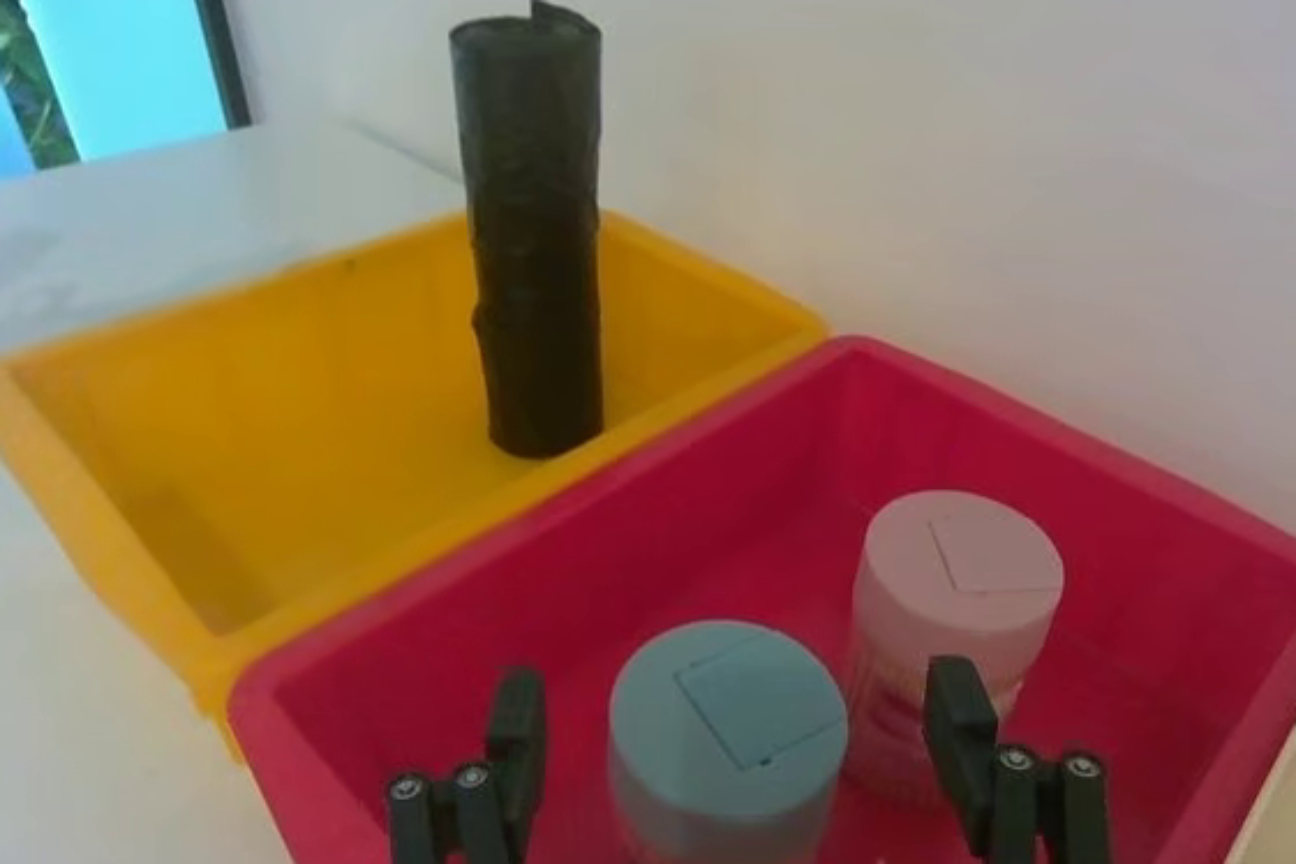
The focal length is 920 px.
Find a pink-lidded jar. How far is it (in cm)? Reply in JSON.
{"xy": [957, 571], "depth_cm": 22.4}
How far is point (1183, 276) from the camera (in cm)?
31.4
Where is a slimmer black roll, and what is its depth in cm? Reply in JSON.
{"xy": [525, 75], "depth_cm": 27.8}
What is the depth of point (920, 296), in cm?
39.4
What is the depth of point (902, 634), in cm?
22.1
